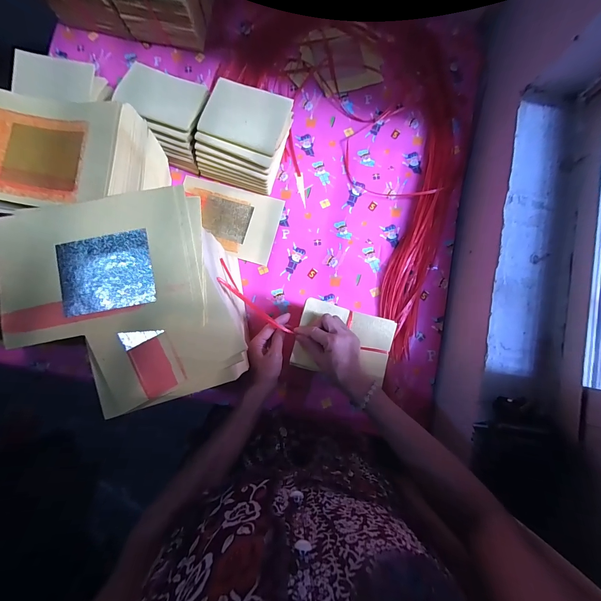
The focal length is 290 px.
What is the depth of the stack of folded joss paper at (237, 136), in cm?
61.8
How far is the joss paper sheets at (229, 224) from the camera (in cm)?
65.2
